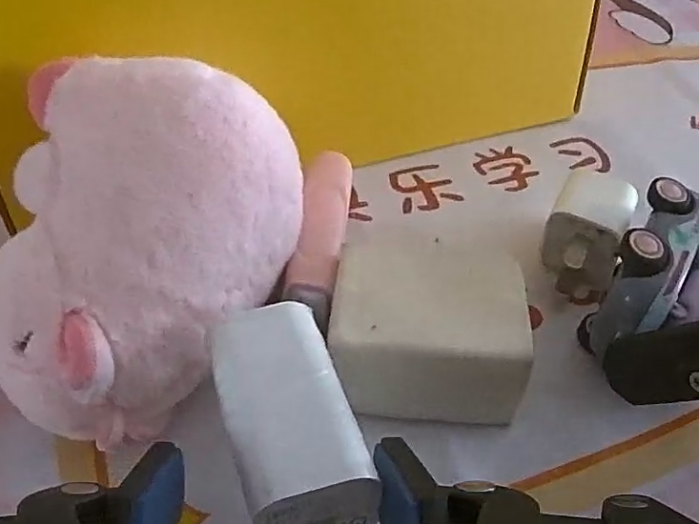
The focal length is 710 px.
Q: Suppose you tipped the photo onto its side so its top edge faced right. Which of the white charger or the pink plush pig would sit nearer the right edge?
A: the pink plush pig
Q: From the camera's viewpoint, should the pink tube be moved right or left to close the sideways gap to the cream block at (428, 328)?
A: right
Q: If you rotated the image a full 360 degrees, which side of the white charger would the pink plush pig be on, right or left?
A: left
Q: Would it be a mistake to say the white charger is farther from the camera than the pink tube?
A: yes
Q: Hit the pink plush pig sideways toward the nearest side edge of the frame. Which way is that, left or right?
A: left
